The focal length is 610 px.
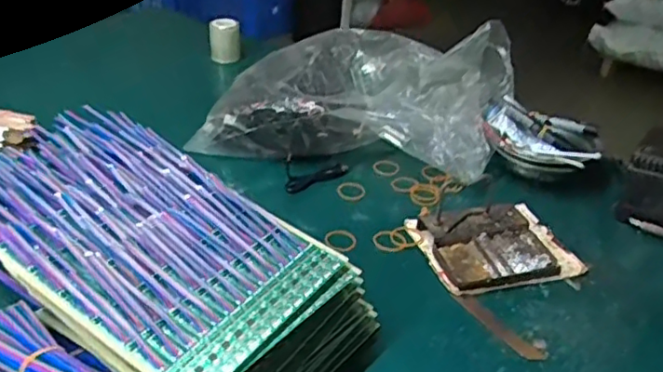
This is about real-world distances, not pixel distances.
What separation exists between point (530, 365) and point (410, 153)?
1.020 feet

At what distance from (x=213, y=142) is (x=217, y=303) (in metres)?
0.39

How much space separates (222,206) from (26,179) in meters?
0.15

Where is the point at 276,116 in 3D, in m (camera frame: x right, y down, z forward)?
(-0.067, -0.083, 0.734)

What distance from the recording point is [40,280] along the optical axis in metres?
0.41

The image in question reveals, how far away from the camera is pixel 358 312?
50.0cm

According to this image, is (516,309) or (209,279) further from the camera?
(516,309)

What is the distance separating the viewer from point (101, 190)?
0.48 m

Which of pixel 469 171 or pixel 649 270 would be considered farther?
pixel 469 171

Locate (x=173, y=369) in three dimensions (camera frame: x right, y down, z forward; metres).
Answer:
(-0.097, 0.113, 0.374)

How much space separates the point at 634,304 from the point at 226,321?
0.40 m

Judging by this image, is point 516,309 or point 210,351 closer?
point 210,351

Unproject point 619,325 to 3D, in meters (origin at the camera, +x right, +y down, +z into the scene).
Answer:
(0.262, 0.127, 0.556)

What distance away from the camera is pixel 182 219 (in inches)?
18.47

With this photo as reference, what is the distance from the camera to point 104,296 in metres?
0.40

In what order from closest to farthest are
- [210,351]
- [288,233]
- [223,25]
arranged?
1. [210,351]
2. [288,233]
3. [223,25]

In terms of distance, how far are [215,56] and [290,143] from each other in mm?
372

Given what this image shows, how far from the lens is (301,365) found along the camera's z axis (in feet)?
1.44

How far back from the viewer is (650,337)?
0.54 meters

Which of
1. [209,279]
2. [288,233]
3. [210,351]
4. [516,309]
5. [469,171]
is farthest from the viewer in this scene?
[469,171]

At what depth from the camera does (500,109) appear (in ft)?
2.55

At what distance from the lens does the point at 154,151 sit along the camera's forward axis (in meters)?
0.52

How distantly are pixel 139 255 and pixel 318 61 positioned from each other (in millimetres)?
445
